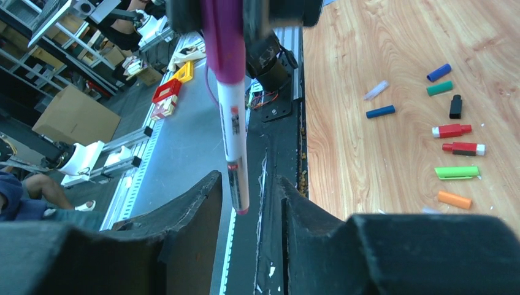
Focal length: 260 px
Distance from the claw tips to the purple cap at [222, 21] is estimated at 3.6 inches.
